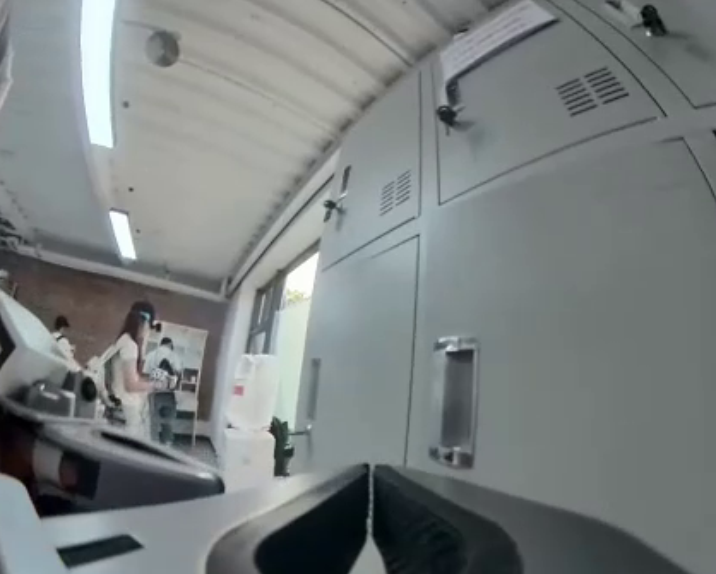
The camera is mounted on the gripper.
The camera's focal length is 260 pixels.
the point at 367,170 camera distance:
51 cm.
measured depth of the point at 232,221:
290 cm.
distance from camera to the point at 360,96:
161 cm.
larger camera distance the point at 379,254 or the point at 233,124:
The point at 233,124.
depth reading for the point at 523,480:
13 cm.
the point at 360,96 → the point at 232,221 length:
201 cm.
